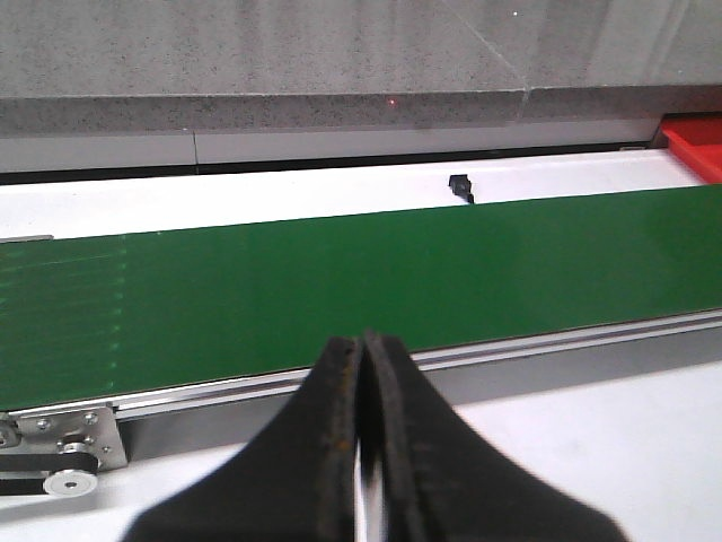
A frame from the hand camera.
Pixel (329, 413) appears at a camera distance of 0.085 m.
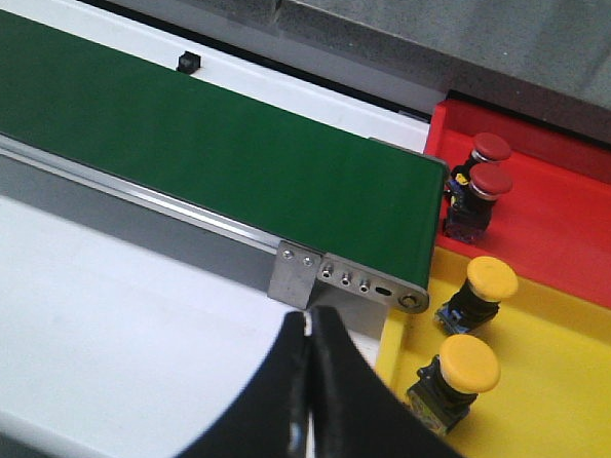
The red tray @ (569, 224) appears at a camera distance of 0.538 m.
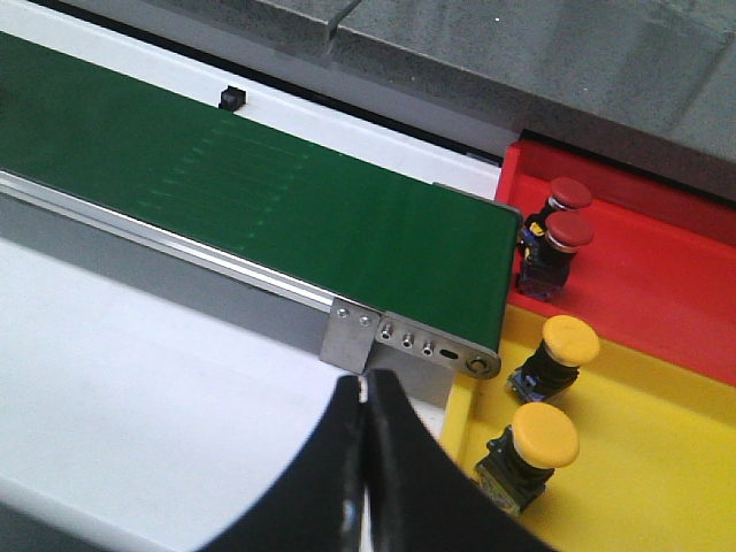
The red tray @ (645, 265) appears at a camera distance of 0.554 m.
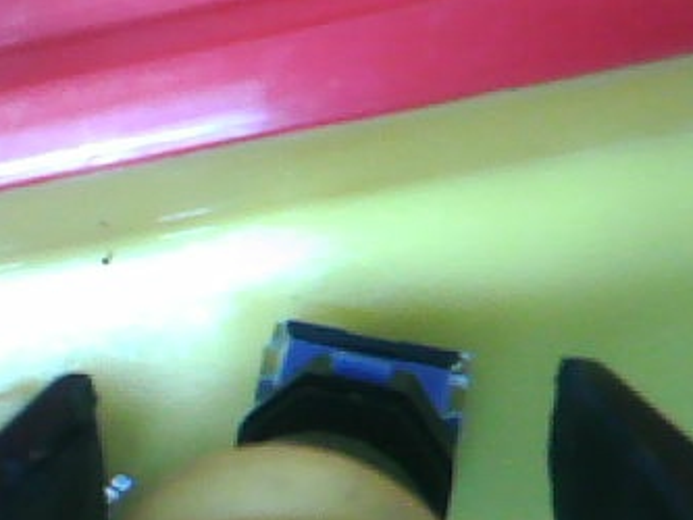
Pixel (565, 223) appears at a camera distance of 0.166 m.
